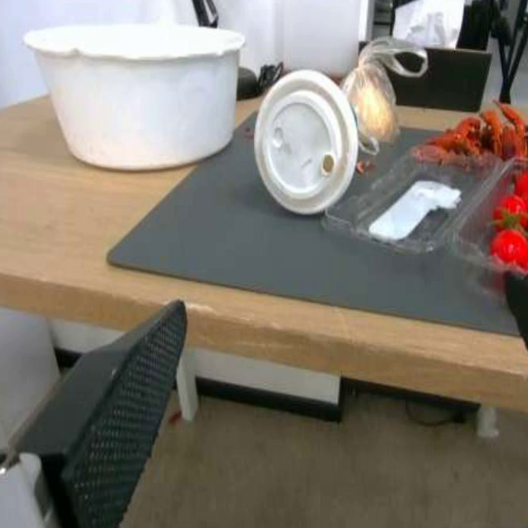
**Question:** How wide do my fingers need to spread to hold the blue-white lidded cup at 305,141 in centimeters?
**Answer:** Roughly 8.9 cm.

